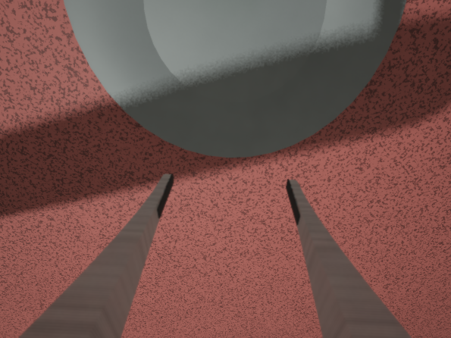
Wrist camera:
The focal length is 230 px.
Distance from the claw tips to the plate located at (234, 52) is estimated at 92 mm.
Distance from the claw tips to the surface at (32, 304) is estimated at 406 mm.
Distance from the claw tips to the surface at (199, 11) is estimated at 110 mm.
